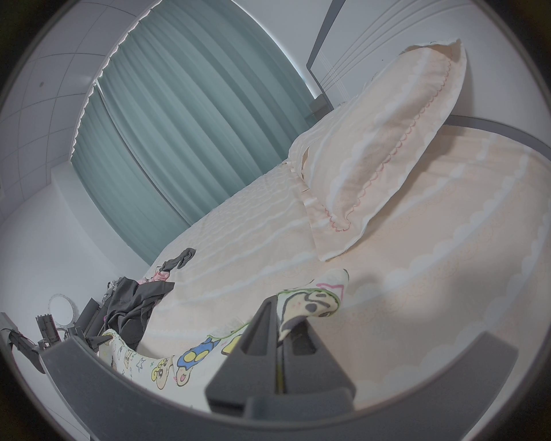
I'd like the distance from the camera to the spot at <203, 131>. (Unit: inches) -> 43.8 inches
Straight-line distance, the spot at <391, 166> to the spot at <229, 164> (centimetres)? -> 131.9 centimetres
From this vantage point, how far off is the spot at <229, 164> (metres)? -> 1.264 metres
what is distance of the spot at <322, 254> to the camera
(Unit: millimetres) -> 175 millimetres
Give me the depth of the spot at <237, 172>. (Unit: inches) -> 51.2 inches
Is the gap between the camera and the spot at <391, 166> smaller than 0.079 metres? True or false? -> false
